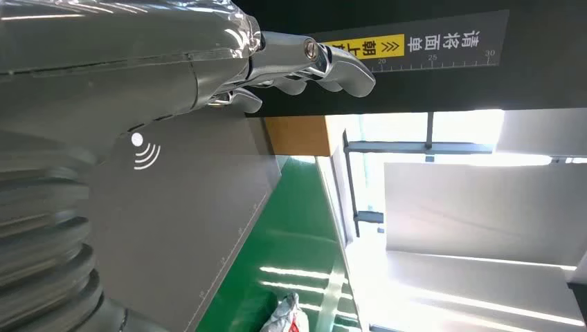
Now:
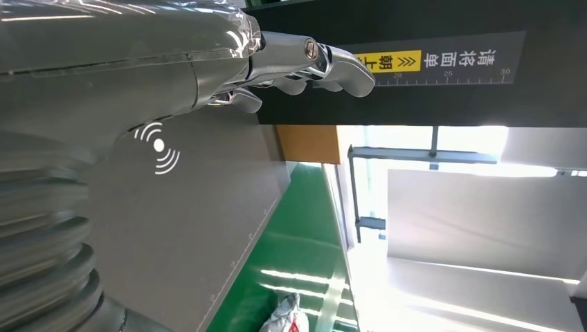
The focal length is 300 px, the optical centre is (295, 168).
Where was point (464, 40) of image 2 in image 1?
[446, 21]
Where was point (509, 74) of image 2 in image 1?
[494, 56]
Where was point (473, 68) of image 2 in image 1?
[458, 50]
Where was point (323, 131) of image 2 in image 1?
[312, 122]
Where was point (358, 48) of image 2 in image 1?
[341, 35]
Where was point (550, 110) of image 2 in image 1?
[537, 90]
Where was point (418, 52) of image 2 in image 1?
[401, 36]
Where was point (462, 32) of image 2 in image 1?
[444, 14]
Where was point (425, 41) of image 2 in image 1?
[408, 24]
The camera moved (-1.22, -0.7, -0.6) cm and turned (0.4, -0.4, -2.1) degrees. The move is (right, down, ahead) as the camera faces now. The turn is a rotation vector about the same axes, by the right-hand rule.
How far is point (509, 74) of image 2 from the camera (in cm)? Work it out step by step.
In image 1: (494, 56)
Lens distortion: small
Without the rotation = (494, 56) rotated by (-0.4, 0.4, 2.1) degrees = (500, 65)
Parallax in x = 500 - 509 = -9 px, too small to triangulate
Depth by eye ≈ 28.2 cm
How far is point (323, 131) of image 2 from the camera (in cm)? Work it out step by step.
In image 1: (312, 122)
Lens distortion: small
Without the rotation = (312, 122) rotated by (-0.4, 0.4, 2.1) degrees = (316, 125)
Parallax in x = 316 - 323 = -7 px, too small to triangulate
Depth by eye ≈ 49.9 cm
